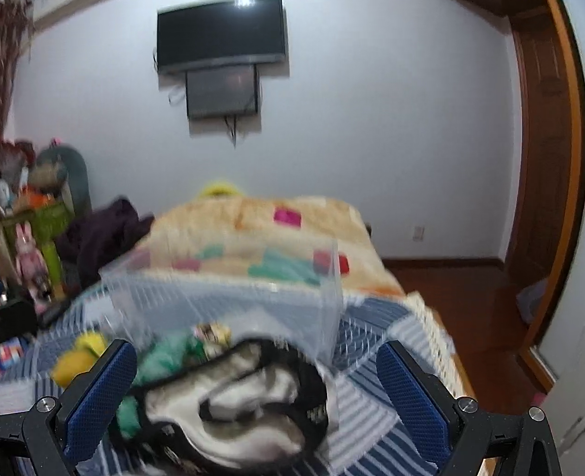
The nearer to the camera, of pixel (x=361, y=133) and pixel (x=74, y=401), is pixel (x=74, y=401).
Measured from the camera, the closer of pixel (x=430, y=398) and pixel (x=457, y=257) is pixel (x=430, y=398).
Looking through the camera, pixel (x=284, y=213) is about 0.90 metres away.
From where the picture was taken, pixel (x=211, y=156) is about 1.59 metres away.
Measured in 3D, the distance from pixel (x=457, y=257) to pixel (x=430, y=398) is 2.21 metres.
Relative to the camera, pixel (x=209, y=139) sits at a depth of 1.55 metres.
